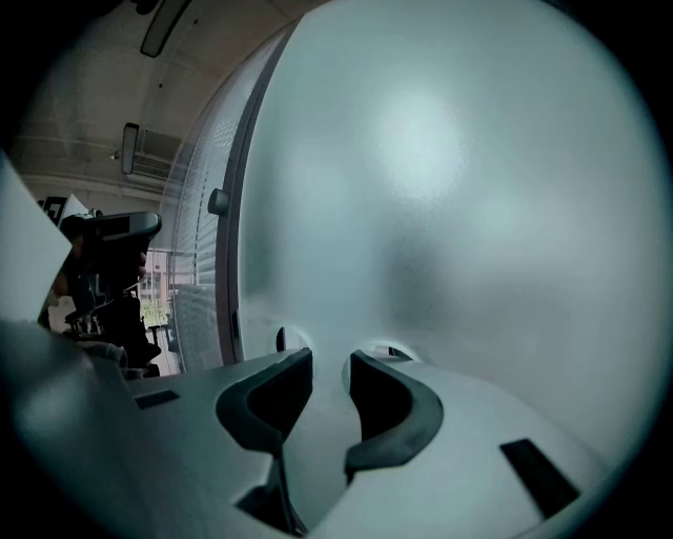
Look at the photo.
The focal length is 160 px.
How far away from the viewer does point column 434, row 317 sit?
105 millimetres from the camera.
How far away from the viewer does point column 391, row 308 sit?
113 millimetres from the camera.
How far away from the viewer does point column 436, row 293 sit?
104 millimetres from the camera.
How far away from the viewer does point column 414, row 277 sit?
109 millimetres from the camera.
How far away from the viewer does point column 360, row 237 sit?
120 millimetres from the camera.
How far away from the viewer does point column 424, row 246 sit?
107 millimetres from the camera.
